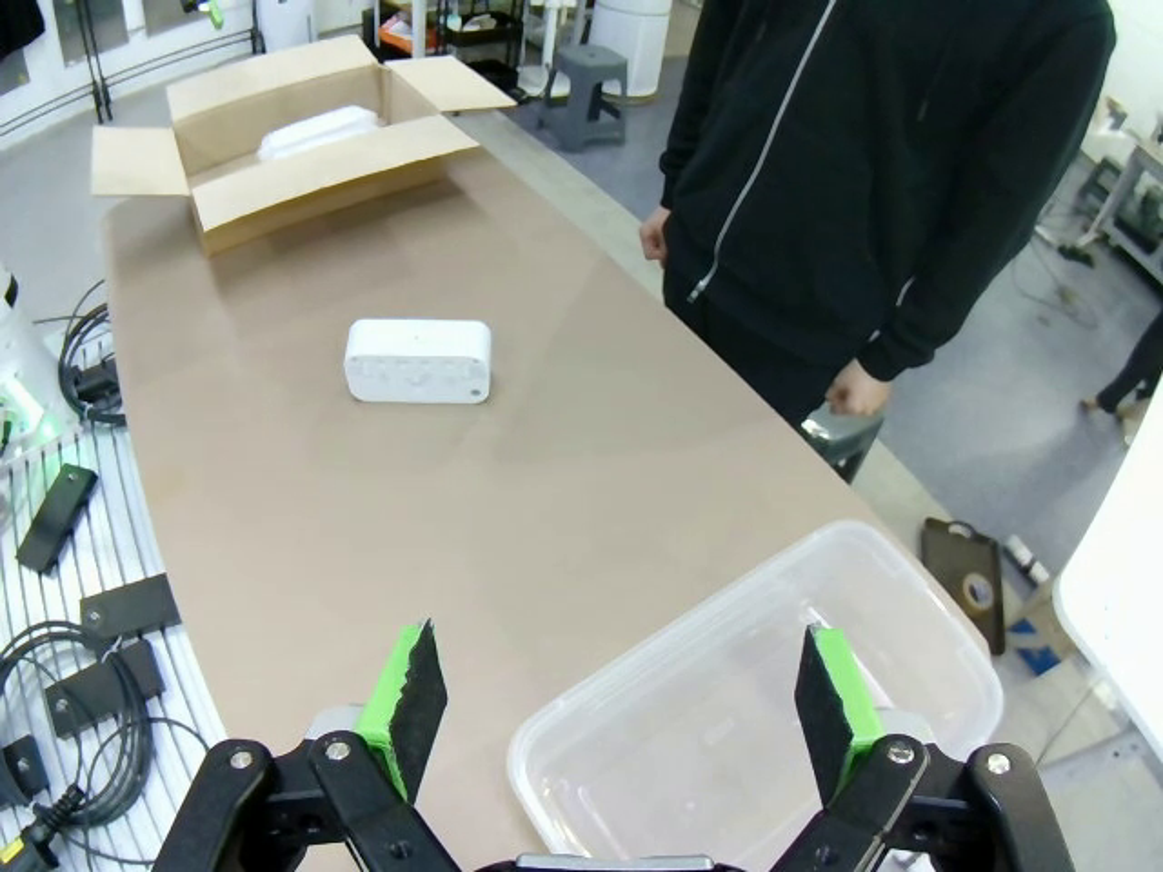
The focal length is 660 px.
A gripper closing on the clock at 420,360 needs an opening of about 8 centimetres.
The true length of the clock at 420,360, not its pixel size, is 14 centimetres.
